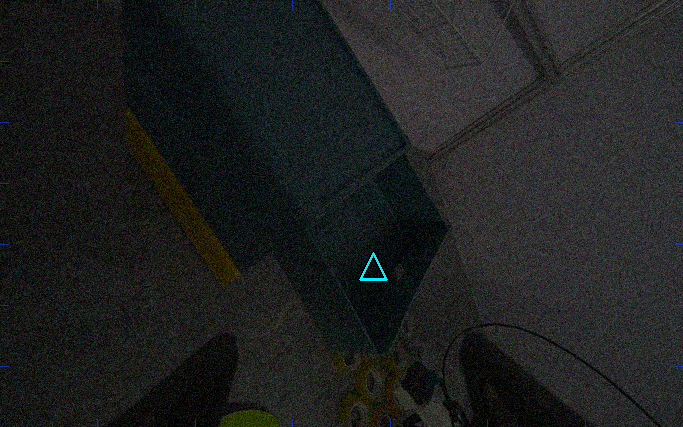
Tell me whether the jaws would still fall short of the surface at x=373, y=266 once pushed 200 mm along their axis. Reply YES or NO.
NO.
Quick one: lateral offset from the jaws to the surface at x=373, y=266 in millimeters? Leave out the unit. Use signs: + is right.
32
